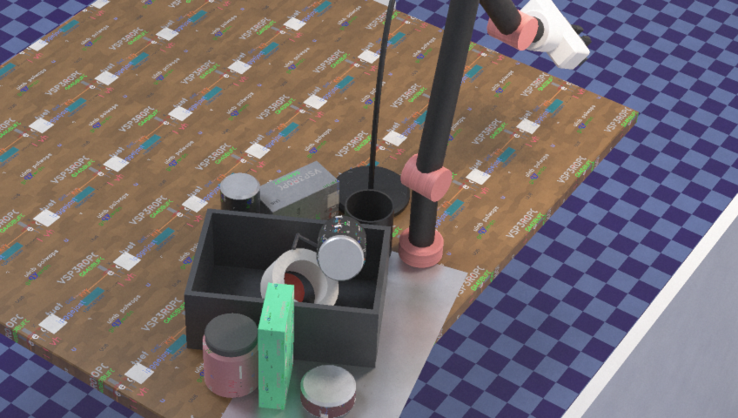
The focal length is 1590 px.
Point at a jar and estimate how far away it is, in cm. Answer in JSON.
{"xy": [341, 248], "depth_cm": 244.0}
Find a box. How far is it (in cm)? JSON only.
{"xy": [302, 194], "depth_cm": 268.8}
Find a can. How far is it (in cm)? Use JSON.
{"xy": [328, 391], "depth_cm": 241.8}
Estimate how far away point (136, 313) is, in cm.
257.5
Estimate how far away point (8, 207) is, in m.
2.750
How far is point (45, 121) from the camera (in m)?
2.929
